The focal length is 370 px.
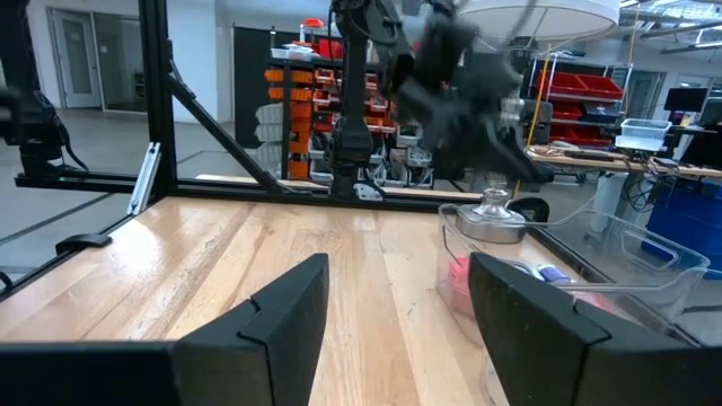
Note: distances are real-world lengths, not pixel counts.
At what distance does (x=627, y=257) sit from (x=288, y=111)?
2.447 metres

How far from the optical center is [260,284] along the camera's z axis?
0.451 metres

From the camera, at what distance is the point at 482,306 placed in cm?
9.5

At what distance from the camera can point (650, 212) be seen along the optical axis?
2.805 metres

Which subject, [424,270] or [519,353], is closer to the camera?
[519,353]

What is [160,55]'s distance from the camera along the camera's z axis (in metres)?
0.639

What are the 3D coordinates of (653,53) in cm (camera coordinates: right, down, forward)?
(344.8, -179.3, 427.3)

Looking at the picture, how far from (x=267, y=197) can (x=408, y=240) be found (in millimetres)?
305

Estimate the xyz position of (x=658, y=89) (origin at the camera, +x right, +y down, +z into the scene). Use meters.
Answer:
(3.550, -1.384, 4.332)

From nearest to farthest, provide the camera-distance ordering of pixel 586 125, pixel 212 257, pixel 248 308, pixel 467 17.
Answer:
pixel 248 308
pixel 212 257
pixel 467 17
pixel 586 125

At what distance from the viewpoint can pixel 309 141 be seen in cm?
252.4

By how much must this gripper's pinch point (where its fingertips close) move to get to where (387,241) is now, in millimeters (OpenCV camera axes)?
(31, 44, 502)

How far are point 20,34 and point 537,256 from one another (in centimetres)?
95.6

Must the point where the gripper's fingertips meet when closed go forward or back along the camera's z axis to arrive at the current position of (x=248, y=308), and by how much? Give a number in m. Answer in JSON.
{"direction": "back", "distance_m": 0.039}

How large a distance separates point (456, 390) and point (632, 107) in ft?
17.511

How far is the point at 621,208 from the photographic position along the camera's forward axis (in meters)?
2.803

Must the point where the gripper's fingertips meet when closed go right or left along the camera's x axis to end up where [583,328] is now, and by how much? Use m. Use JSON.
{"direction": "right", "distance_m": 0.027}

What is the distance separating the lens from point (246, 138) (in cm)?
341.6

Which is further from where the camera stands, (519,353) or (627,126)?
(627,126)

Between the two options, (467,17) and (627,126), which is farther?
(627,126)

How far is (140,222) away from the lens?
596mm

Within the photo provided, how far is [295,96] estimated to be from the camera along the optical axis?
2643mm

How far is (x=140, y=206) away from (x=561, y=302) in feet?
2.344

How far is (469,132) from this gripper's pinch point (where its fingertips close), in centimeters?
30.7

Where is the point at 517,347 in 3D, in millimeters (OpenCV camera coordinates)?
(34, 31, 79)

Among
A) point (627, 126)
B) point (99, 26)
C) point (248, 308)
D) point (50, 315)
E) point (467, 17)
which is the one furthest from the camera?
point (99, 26)

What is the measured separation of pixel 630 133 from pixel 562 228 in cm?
227.5
